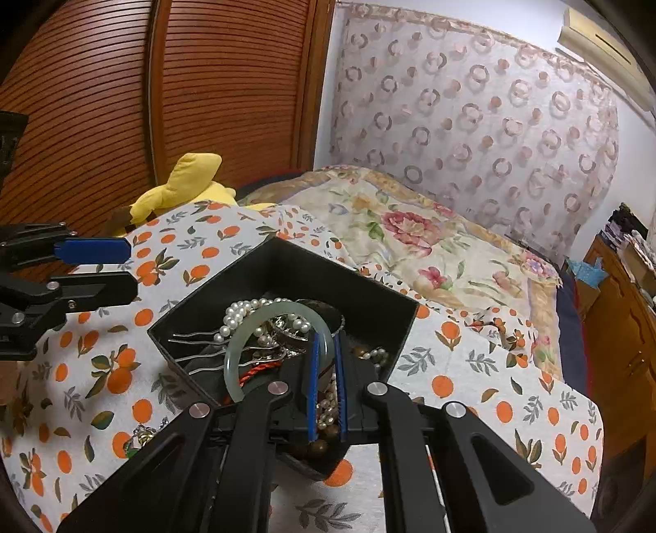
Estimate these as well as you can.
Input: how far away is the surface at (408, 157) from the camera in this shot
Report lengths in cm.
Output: Looks like 172.0 cm.
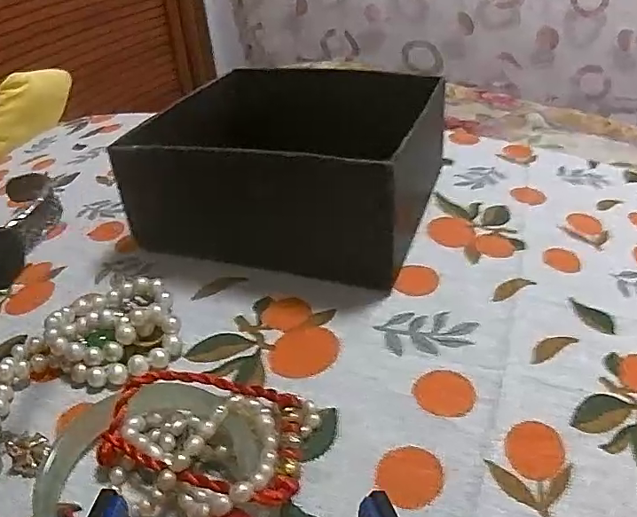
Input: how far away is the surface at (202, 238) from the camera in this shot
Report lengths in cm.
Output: Looks like 23.9 cm.
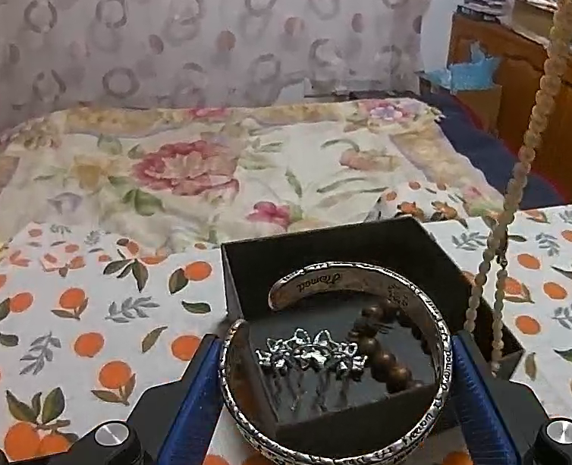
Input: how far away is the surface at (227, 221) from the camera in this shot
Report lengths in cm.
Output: Looks like 88.1 cm.
